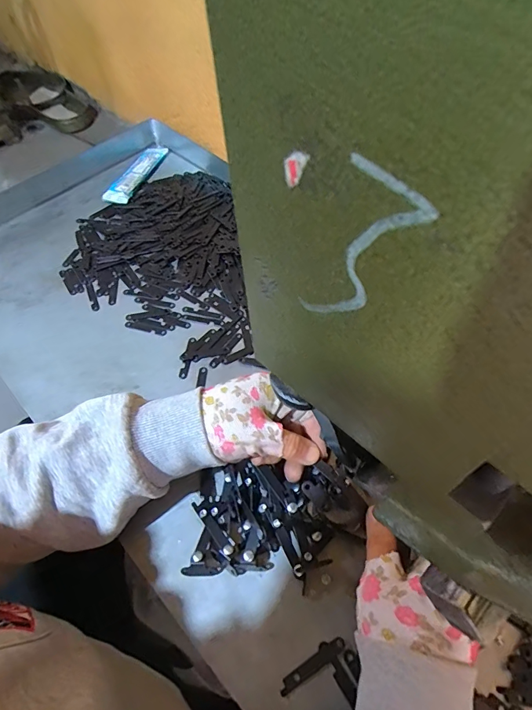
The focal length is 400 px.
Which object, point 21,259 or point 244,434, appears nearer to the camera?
point 244,434

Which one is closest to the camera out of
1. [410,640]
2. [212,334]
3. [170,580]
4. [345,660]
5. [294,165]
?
[294,165]

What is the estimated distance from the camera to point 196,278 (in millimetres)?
493

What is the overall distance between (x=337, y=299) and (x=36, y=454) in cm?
29.1

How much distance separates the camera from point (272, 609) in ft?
1.002

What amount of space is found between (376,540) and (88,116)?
2.413 m

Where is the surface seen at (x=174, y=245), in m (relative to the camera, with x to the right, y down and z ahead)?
(-0.121, -0.144, 0.528)

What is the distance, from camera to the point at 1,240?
1.872 ft

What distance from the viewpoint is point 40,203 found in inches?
23.50

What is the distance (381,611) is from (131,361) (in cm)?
32.8

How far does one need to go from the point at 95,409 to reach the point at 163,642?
0.389 metres

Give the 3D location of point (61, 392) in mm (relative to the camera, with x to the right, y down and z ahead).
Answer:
(-213, 39, 417)

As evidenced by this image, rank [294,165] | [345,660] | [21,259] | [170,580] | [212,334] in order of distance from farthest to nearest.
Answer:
[21,259]
[212,334]
[170,580]
[345,660]
[294,165]

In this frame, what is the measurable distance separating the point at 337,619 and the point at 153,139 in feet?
2.270

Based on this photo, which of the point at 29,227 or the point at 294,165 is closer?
the point at 294,165

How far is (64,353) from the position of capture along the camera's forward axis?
0.453 metres

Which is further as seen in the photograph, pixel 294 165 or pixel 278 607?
pixel 278 607

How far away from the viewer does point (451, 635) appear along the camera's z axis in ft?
0.725

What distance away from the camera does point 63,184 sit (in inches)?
23.74

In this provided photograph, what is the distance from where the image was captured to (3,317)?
1.590 ft

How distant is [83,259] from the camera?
52.9 centimetres

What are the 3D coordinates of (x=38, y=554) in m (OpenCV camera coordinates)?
(-0.181, 0.159, 0.319)

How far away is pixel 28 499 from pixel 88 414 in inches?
2.85
